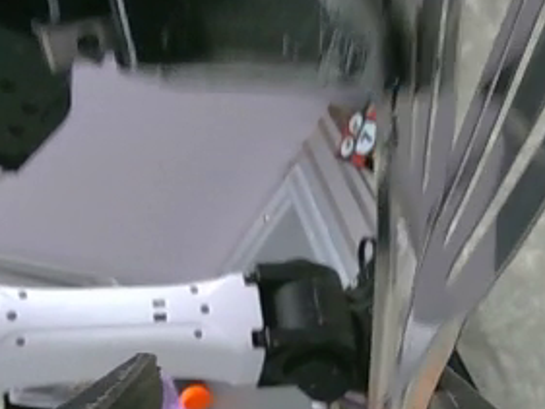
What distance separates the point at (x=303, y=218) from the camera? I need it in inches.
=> ~31 in
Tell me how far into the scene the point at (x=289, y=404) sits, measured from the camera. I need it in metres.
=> ~0.71 m
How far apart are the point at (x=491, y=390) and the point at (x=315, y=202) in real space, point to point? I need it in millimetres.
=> ~304 mm
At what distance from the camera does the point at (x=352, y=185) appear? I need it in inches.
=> ~29 in
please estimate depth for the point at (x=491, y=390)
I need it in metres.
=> ~0.52 m
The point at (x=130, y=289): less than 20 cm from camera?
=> No
